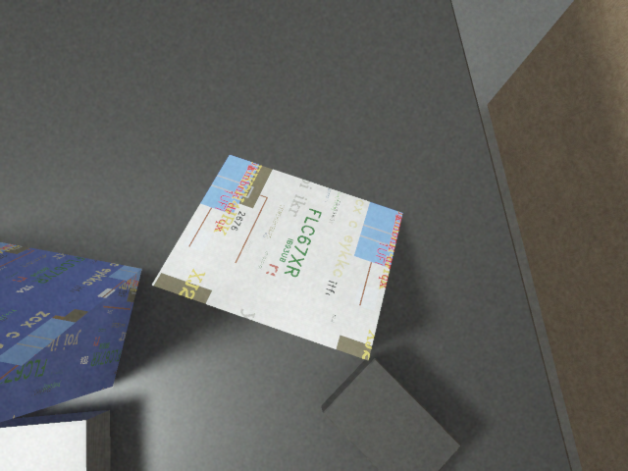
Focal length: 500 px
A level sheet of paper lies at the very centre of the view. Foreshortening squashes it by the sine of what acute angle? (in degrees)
80

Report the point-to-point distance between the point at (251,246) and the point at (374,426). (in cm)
13

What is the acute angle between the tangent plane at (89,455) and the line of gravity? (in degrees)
2

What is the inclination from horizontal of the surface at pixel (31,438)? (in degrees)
0

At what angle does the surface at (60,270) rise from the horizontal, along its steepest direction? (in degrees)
65

